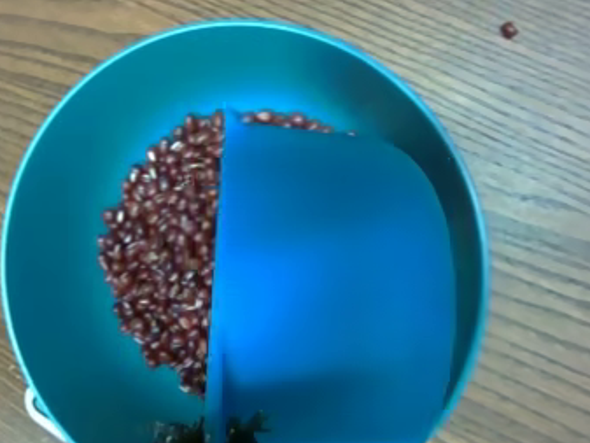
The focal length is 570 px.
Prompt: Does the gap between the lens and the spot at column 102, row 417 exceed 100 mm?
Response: Yes

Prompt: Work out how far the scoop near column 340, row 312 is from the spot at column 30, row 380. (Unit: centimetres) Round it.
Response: 14 cm

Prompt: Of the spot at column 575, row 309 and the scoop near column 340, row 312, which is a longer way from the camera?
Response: The spot at column 575, row 309

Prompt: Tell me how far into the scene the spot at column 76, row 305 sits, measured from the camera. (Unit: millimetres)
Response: 225 mm

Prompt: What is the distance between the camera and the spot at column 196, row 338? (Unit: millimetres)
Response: 234 mm

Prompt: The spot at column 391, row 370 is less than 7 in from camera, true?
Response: Yes

